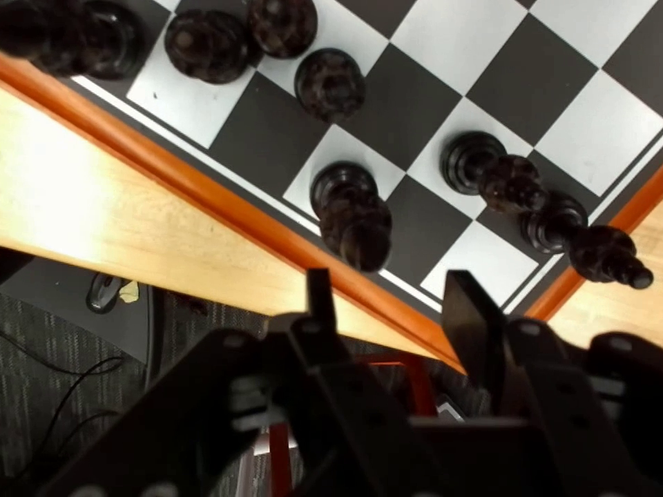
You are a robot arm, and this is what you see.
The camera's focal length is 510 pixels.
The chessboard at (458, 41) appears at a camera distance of 0.21 meters.
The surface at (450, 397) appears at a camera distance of 1.40 meters.
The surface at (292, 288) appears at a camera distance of 0.26 meters.
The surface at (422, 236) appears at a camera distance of 0.24 meters.
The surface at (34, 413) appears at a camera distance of 1.41 meters.
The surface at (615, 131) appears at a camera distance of 0.23 meters.
